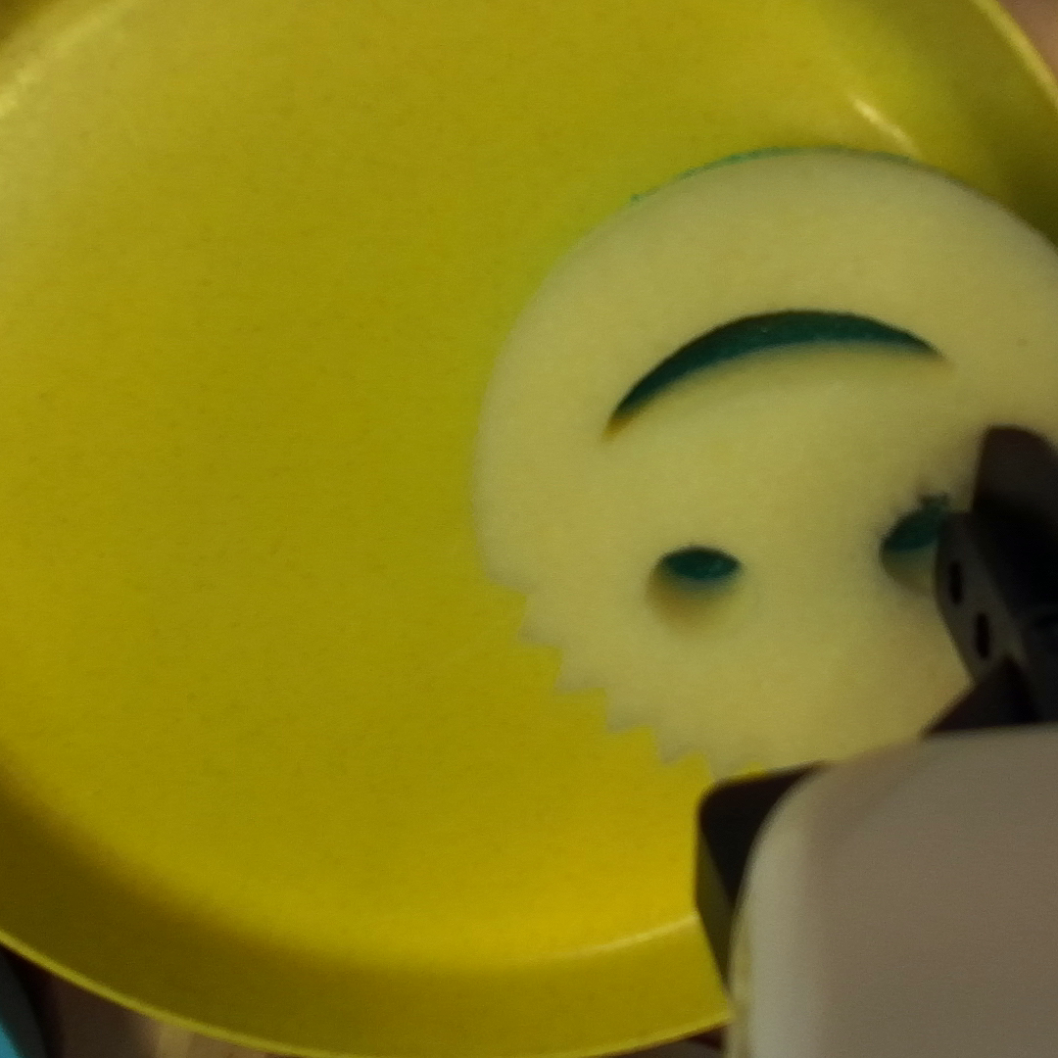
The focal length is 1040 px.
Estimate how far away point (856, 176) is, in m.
0.136
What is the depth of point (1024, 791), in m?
0.073
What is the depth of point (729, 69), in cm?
16.8
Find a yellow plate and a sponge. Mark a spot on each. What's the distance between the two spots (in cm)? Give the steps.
Yellow plate: at (128, 244), depth ~ 17.3 cm
Sponge: at (782, 339), depth ~ 14.9 cm
Difference across the image ~ 10.7 cm
Depth difference = 17.3 - 14.9 = 2.4 cm
Total distance = sqrt(difference across the image**2 + depth difference**2) = sqrt(10.7**2 + 2.4**2) = 11.0 cm
